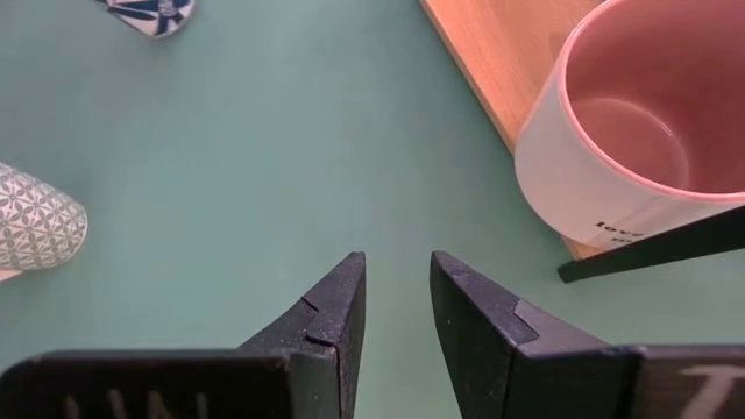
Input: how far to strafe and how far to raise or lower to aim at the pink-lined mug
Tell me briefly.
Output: That's 13.8cm to the right and 1.0cm up.
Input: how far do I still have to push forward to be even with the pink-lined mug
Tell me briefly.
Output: It's 11.7cm.
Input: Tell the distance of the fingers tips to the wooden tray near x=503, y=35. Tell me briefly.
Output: Roughly 23.3cm.
